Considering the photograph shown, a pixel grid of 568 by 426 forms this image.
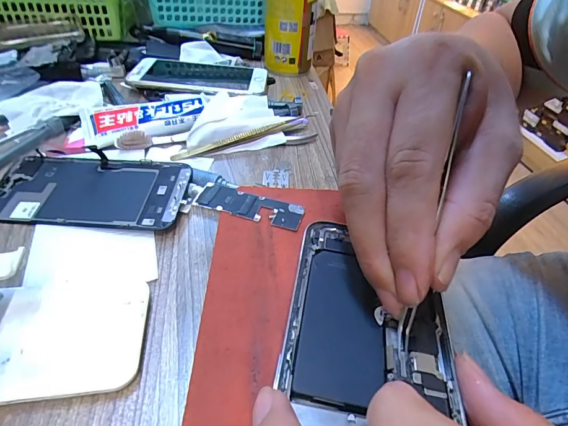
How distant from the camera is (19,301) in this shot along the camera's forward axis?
0.690 ft

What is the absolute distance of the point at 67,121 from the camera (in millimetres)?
361

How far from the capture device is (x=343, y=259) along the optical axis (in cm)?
19.3

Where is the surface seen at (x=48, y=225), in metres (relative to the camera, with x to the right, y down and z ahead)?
(-0.163, 0.008, 0.264)

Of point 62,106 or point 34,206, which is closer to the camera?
point 34,206

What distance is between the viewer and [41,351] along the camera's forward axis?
0.190m

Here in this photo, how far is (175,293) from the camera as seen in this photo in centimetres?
23.0

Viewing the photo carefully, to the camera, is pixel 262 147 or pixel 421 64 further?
pixel 262 147

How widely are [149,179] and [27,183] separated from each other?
3.58 inches

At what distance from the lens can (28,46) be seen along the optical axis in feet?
1.467

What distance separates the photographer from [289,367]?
148 millimetres

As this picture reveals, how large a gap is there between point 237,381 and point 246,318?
0.029 m

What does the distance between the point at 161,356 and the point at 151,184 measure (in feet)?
0.447

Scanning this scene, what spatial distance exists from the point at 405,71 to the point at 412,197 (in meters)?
0.054

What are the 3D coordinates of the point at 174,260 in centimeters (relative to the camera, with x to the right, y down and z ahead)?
(-7.2, 3.2, 24.9)

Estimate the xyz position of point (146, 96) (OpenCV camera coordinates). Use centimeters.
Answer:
(-15.5, -13.2, 42.9)

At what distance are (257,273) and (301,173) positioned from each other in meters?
0.155

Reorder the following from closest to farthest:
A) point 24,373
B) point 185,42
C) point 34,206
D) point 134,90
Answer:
point 24,373
point 34,206
point 134,90
point 185,42

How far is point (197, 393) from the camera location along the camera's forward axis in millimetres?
146

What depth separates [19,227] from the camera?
264 millimetres

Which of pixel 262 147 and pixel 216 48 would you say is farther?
pixel 216 48

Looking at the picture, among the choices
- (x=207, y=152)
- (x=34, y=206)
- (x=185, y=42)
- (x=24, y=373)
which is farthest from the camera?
(x=185, y=42)

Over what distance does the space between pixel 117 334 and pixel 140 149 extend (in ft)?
0.620
